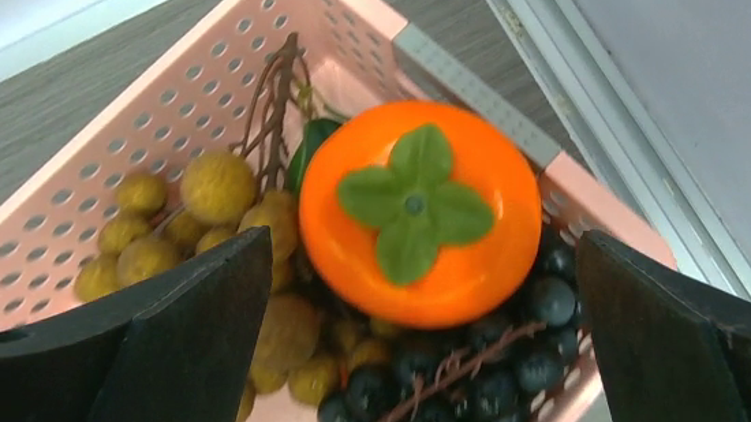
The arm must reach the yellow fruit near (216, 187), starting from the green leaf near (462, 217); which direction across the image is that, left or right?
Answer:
Left.
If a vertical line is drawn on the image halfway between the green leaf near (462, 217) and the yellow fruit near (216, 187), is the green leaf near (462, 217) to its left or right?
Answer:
Right.
